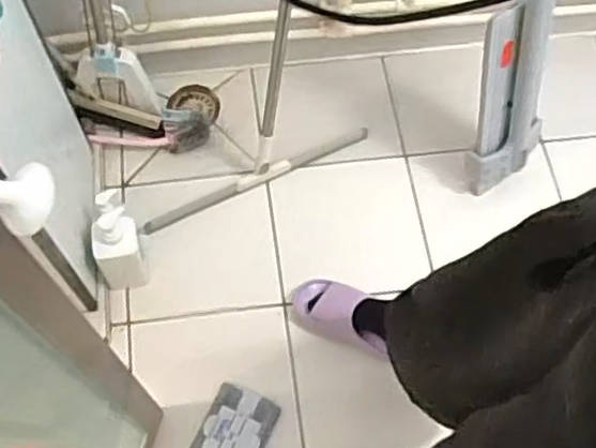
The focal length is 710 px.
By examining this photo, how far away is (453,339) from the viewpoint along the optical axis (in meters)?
0.92

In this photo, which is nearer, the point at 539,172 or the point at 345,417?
the point at 345,417

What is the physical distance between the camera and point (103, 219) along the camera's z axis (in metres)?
1.23

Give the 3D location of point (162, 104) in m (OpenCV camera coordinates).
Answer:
(-0.311, -0.273, 1.613)

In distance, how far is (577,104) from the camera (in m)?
1.62

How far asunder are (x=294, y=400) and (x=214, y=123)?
2.138ft

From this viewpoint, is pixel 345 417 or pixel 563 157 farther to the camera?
pixel 563 157

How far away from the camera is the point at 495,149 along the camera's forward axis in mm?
1424

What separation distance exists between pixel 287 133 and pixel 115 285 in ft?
1.56

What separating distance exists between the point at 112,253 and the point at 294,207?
15.78 inches

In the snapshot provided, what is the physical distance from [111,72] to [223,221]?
0.38 meters

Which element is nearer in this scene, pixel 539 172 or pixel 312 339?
pixel 312 339

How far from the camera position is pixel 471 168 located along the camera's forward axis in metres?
1.56

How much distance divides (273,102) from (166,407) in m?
0.67

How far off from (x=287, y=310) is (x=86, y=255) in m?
0.40

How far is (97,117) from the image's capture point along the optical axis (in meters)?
1.49

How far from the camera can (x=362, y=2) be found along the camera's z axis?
150.2 centimetres

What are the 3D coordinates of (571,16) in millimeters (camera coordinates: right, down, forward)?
(625, -473, 1639)

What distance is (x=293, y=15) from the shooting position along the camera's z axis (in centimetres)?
147.2

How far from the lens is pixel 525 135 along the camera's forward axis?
1435mm

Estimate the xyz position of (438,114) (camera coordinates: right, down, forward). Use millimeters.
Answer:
(316, -248, 1610)
